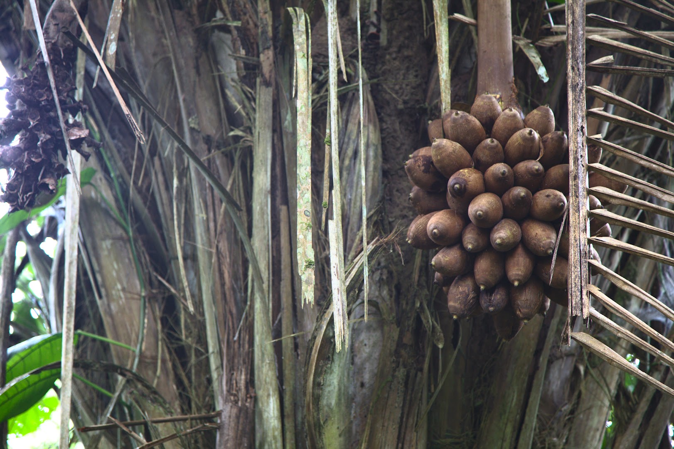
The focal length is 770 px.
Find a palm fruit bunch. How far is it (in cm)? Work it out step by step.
Location: (496, 211)
Endpoints: (484, 96), (510, 338)
Size in pixels = √((510 − 484)² + (338 − 96)²) = 243 px
True size ≈ 44.1 cm
Distance from the camera = focal length × true size / size in pixels = 770 × 44.1 / 243 = 139.7 cm
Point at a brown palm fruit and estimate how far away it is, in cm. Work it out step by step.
Location: (463, 296)
Endpoints: (457, 319), (469, 273)
Size in pixels = √((469 − 457)² + (319 − 273)²) = 48 px
True size ≈ 8.7 cm
Distance from the camera = focal length × true size / size in pixels = 770 × 8.7 / 48 = 139.6 cm
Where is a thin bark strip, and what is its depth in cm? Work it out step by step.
Location: (304, 154)
Endpoints: (300, 8), (306, 303)
Size in pixels = √((306 − 300)² + (303 − 8)²) = 295 px
True size ≈ 52.7 cm
Distance from the camera = focal length × true size / size in pixels = 770 × 52.7 / 295 = 137.6 cm
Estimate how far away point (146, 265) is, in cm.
201.9
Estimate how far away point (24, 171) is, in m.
1.555
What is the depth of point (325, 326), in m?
1.575
